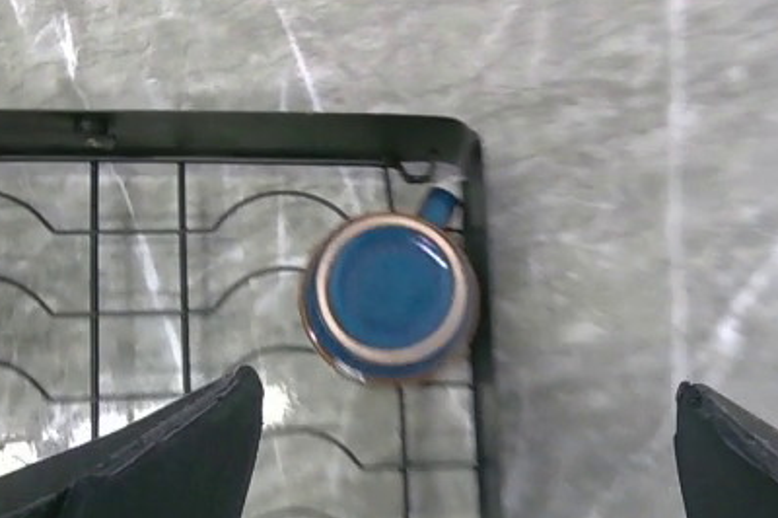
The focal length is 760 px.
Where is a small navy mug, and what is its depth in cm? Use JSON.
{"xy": [389, 285], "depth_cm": 26.0}
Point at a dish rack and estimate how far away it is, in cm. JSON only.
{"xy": [82, 261], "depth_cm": 34.3}
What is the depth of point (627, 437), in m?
0.377
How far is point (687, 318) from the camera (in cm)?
39.1
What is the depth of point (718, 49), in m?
0.416
